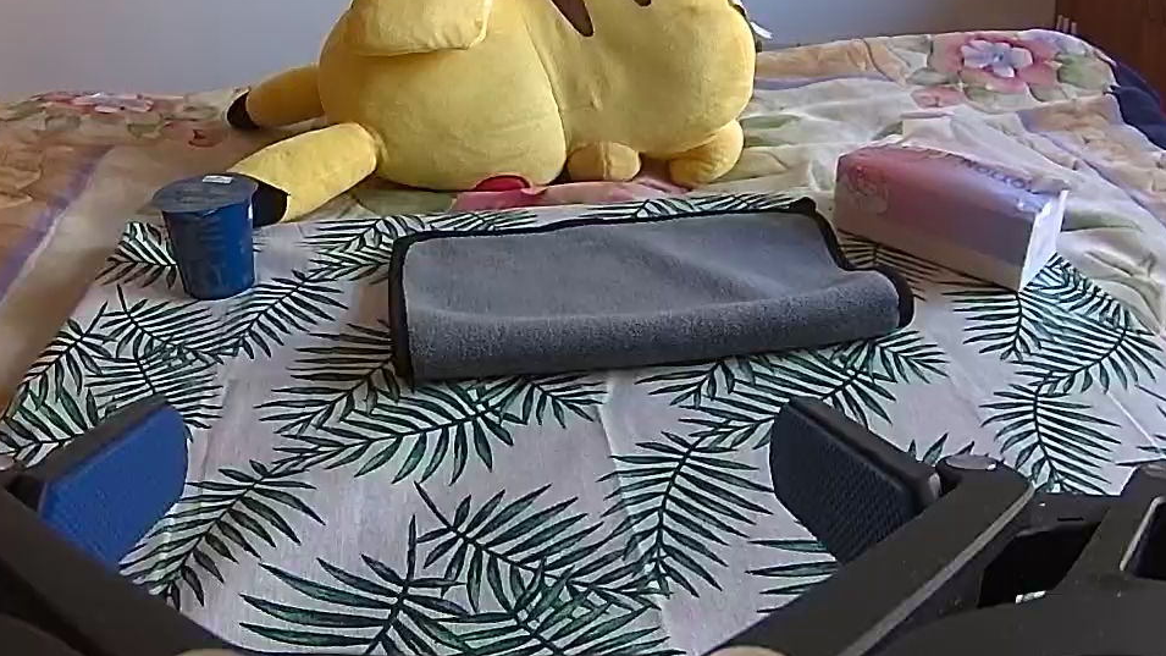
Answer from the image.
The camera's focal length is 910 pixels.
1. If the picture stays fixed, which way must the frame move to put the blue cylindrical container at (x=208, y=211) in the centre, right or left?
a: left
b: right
a: left
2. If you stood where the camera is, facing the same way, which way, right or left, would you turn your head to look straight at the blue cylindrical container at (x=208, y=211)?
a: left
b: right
a: left
